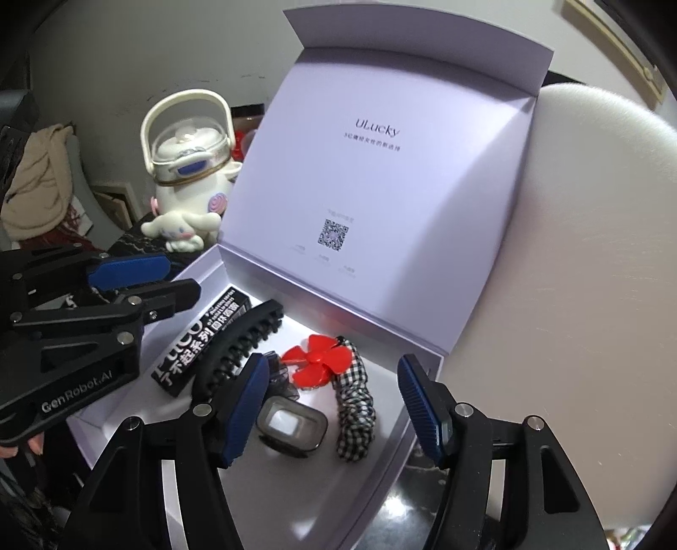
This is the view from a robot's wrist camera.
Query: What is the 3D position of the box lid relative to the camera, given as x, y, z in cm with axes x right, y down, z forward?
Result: (3.3, -7.8, 16.9)
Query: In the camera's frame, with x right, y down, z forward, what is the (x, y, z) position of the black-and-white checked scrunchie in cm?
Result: (1.5, 8.0, 16.5)
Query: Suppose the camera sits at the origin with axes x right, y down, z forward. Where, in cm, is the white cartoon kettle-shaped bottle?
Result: (-12.7, -9.5, 19.3)
